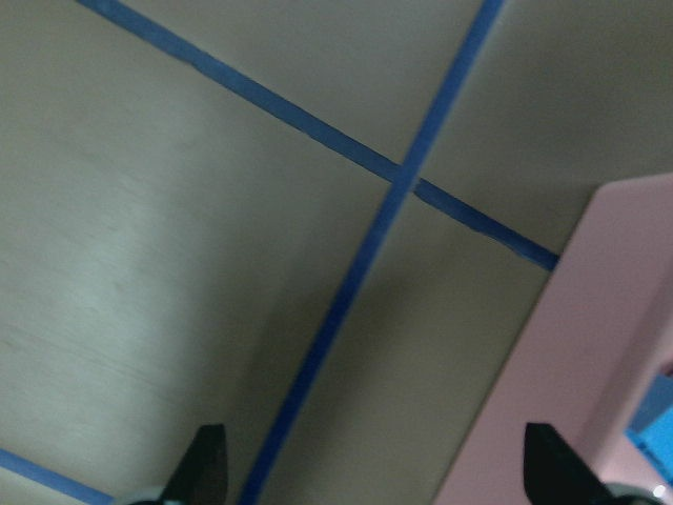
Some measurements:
pixel (257, 490) depth value	28.5 cm
pixel (541, 314) observed depth	26.9 cm
depth of pixel (282, 281)	26.6 cm
pixel (535, 40)-pixel (568, 466) closer to camera	pixel (568, 466)
pixel (465, 150) z-depth	26.2 cm
range pixel (282, 281) to pixel (465, 150)	12.1 cm
sensor-to-pixel (543, 110) distance	26.3 cm
